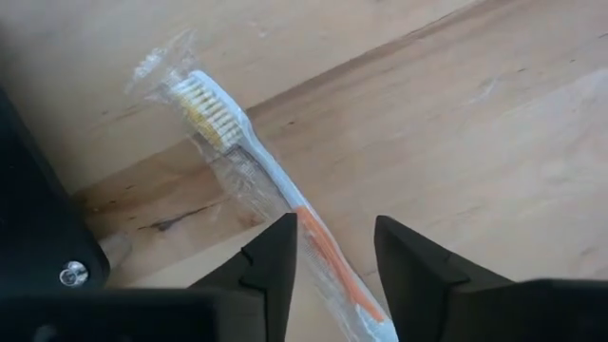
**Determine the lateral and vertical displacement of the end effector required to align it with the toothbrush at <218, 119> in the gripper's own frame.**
The gripper should go 4.4 centimetres left and 3.5 centimetres up.

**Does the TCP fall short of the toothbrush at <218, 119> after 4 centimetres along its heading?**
No.

